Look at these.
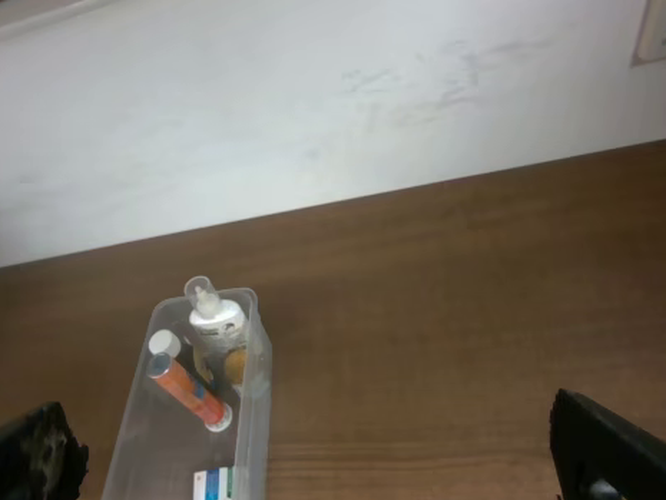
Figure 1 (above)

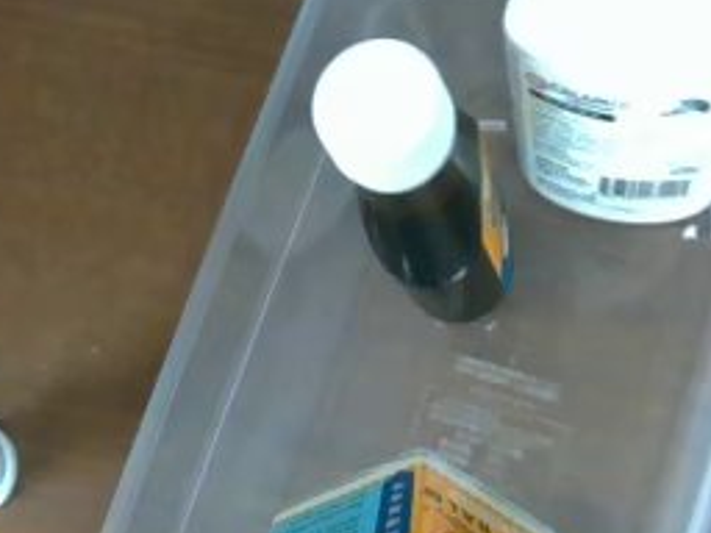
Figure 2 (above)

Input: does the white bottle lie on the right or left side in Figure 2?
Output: right
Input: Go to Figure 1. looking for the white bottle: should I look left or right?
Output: left
